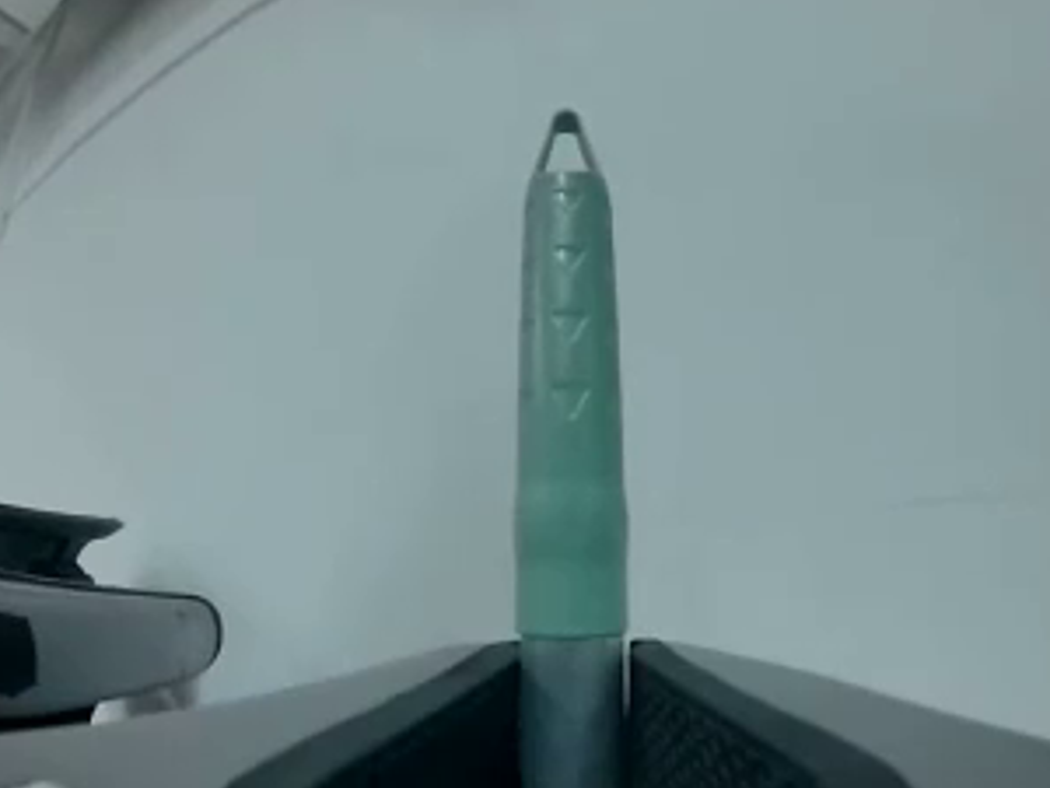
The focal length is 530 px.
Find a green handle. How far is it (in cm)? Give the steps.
Location: (572, 523)
Endpoints: (523, 374), (617, 374)
Span in pixels = 617 − 523 = 94 px
Physical span ≈ 1.8 cm
Depth = focal length × physical span ÷ span in pixels = 530 × 1.8 ÷ 94 = 10.1 cm
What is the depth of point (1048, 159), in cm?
35.1
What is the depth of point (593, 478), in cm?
9.8
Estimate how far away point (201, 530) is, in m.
0.538
